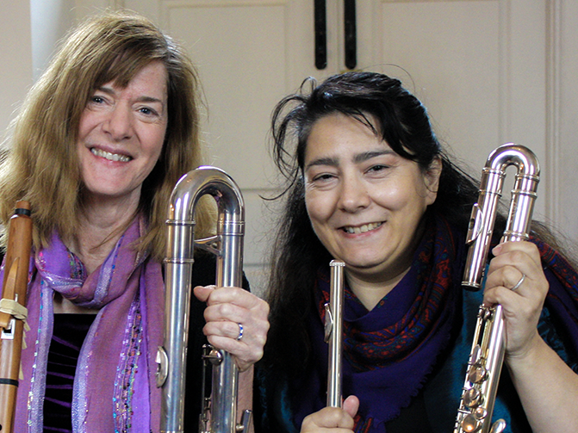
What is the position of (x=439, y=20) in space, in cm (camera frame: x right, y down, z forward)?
(73, -96, 433)

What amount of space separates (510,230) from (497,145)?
3290mm

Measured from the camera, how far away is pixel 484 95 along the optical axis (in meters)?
4.38

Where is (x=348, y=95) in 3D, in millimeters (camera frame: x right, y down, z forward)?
(97, -197, 1449)

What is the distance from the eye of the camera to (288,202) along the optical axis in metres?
1.67

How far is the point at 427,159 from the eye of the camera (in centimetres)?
146

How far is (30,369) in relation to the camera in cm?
141

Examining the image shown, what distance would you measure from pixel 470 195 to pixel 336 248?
0.31 m

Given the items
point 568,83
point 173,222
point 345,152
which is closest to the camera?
point 173,222

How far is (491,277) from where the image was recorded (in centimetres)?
119

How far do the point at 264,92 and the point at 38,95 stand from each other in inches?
115

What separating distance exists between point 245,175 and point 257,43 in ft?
2.14

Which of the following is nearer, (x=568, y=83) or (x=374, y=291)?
(x=374, y=291)

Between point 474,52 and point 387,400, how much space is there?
10.7ft

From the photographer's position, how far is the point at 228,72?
14.3ft

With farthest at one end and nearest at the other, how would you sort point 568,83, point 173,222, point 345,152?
point 568,83, point 345,152, point 173,222

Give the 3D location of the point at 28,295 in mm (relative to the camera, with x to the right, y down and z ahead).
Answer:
(-441, 134, 1491)

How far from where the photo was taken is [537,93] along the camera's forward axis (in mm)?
4360

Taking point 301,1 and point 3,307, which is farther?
point 301,1

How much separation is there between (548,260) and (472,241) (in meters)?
0.29

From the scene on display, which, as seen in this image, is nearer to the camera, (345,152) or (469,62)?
(345,152)

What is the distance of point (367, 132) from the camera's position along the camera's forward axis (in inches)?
55.7

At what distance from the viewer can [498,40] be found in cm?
435
